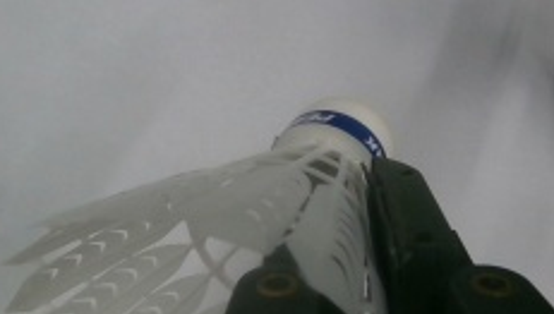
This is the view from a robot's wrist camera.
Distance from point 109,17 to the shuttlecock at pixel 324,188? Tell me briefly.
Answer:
About 16.8 cm.
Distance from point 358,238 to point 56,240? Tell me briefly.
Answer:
About 13.7 cm.
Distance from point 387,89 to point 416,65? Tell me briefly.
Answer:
About 2.7 cm.
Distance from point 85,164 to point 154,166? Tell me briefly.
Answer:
About 2.6 cm.
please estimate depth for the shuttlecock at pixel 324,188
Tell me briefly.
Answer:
Roughly 10.4 cm.
